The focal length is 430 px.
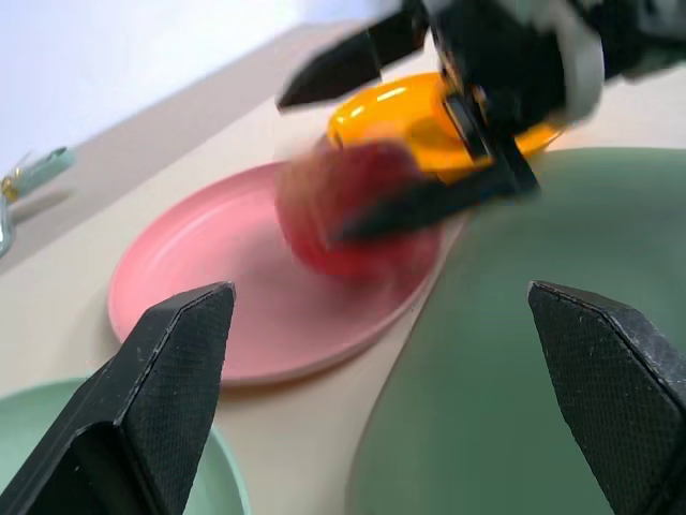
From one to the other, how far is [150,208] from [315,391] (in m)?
0.252

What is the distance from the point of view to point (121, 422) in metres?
0.056

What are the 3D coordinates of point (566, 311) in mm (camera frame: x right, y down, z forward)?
(44, 10, 84)

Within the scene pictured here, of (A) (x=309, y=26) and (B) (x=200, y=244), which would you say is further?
(A) (x=309, y=26)

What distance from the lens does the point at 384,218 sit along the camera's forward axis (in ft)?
0.542

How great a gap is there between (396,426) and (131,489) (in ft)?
0.421

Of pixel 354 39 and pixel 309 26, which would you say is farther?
pixel 309 26

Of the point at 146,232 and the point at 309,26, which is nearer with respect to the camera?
the point at 146,232

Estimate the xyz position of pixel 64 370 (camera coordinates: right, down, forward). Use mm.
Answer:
(-154, 61, 229)

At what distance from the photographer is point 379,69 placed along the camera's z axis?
211 mm

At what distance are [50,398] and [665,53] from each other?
0.297 meters

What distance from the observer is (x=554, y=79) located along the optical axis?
14.7 centimetres

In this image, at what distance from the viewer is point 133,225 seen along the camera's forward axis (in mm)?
346

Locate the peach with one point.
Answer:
(349,209)

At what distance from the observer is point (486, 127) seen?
171 mm

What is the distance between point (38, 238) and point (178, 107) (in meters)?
0.288

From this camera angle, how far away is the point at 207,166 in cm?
40.9

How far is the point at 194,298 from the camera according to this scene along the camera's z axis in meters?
0.083
